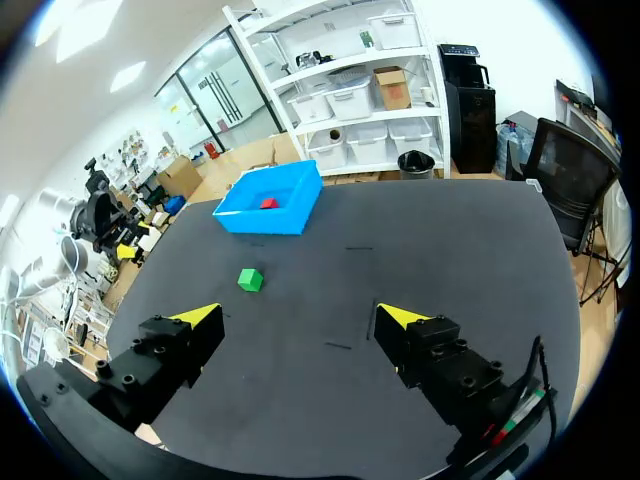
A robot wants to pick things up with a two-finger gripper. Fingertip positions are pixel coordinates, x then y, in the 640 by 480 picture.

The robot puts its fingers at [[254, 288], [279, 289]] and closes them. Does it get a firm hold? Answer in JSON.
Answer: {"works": false, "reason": "finger_hits_object"}

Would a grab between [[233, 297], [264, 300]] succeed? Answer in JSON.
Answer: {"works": false, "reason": "misses"}

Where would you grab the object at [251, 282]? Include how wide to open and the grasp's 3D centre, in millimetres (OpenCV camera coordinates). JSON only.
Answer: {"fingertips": [[237, 294], [266, 267]], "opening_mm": 75, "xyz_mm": [-101, 87, 371]}

